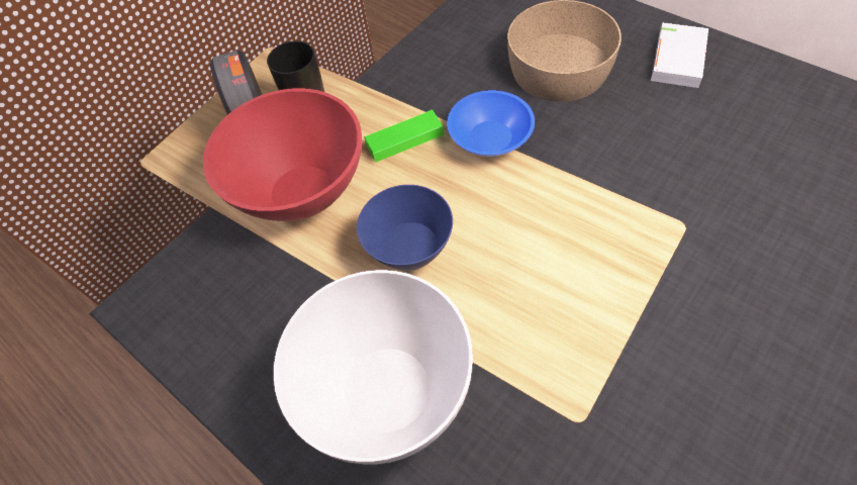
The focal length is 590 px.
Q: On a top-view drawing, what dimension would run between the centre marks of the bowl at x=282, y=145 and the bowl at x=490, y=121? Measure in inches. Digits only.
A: 7.9
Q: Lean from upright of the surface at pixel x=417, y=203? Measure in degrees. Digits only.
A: 24
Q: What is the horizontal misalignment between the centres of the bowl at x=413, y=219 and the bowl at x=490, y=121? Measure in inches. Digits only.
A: 6.0
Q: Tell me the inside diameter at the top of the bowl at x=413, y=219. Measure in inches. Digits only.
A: 3.2
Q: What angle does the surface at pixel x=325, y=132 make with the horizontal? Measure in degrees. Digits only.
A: 58
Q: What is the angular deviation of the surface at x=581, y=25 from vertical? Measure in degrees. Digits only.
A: 10
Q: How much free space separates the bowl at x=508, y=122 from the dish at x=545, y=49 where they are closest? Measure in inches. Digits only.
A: 1.1
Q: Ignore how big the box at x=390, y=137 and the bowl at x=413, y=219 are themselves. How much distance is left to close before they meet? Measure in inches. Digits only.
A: 2.9
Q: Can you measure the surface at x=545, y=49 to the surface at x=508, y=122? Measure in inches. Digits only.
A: 4.9
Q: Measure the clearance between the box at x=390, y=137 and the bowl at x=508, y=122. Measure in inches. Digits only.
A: 0.5
